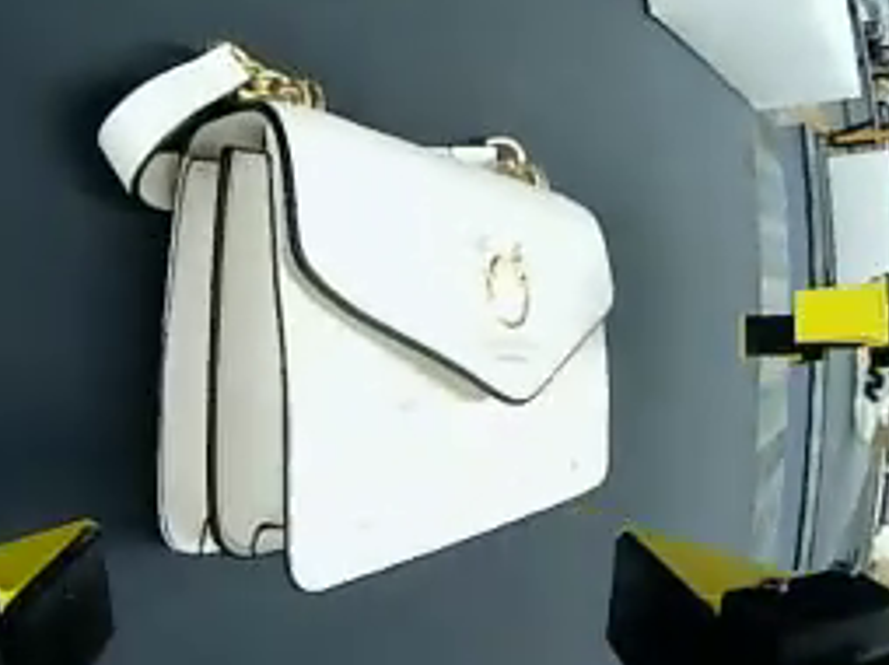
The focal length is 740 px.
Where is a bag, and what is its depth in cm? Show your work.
Pixel: (383, 306)
Opposite edges: (341, 119), (410, 558)
Apparent size = √((410 - 341)² + (558 - 119)²) = 444 px
Actual size ≈ 13.7 cm
Distance from the camera = focal length × actual size / apparent size = 740 × 13.7 / 444 = 22.8 cm
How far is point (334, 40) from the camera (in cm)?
29.2
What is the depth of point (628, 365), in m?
0.48
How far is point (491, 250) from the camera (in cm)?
26.5
